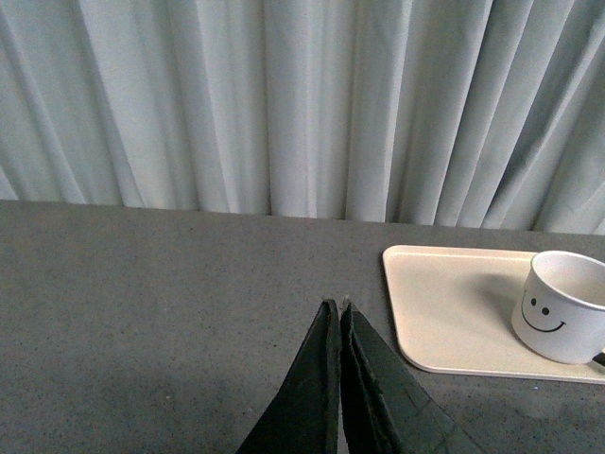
> Given the spot at (368, 24) and the spot at (50, 103), return the one closer to the camera.
The spot at (368, 24) is the nearer one.
> Estimate the distance that separates the spot at (368, 24) and the spot at (112, 38).
About 34.9 cm, straight-line.
> I'm wondering how far the spot at (302, 95) is from the spot at (50, 103).
Around 39.4 cm.
> What depth does the camera see the spot at (179, 345) at?
The depth is 40.1 cm.
> Depth reading at the spot at (112, 38)?
Approximately 51.6 cm.
> In the actual world, the spot at (369, 152) is how far from the spot at (179, 345)?
It comes to 38.0 cm.
